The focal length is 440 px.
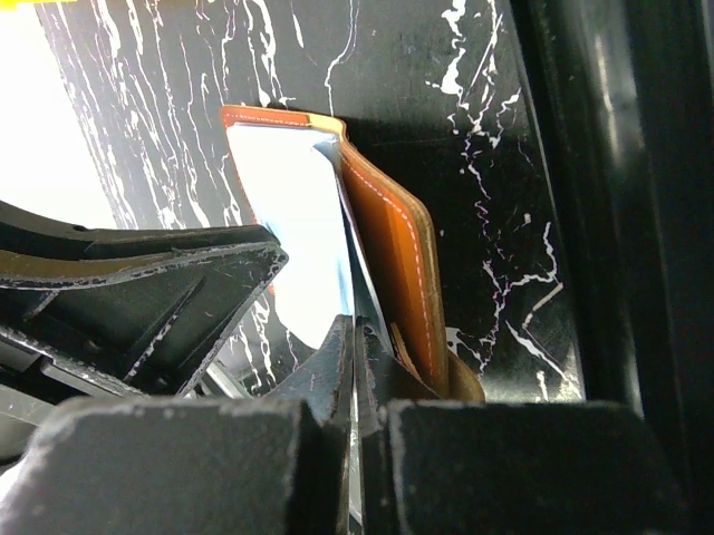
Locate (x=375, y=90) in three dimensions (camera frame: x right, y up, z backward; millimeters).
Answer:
(4, 56, -133)

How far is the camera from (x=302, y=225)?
6.64 inches

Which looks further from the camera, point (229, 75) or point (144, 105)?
point (144, 105)

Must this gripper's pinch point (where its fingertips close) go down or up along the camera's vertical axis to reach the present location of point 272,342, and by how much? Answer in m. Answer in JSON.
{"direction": "down", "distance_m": 0.028}

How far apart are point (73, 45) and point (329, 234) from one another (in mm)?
382

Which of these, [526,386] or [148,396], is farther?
[148,396]

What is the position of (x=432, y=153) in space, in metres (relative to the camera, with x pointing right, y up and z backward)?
(0.020, 0.034, -0.126)

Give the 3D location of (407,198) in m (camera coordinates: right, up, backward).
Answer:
(0.012, 0.019, -0.112)

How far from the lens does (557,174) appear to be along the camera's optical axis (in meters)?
0.100

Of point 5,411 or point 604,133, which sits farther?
point 5,411

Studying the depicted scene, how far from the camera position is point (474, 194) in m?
0.121

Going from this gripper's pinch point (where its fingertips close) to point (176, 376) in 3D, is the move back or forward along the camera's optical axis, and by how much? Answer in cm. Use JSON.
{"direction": "forward", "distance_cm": 3.6}

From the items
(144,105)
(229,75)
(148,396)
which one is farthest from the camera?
(144,105)

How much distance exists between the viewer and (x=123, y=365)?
170 millimetres

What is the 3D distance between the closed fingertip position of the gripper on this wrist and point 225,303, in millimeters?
70

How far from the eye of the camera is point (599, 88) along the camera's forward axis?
0.283 feet

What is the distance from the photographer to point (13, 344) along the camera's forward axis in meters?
0.145

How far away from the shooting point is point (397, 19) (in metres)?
0.117

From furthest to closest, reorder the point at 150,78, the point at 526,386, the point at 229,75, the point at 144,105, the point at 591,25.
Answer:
the point at 144,105 → the point at 150,78 → the point at 229,75 → the point at 526,386 → the point at 591,25

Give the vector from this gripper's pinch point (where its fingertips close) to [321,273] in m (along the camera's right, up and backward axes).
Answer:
(-0.014, 0.019, -0.020)

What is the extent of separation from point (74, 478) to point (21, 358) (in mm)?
154

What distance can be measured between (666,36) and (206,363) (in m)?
0.183

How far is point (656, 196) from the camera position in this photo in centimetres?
8.6

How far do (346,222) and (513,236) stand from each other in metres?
0.047

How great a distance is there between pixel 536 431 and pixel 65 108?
2.029 feet

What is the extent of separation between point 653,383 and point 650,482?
86 mm

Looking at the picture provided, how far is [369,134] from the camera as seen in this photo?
143mm
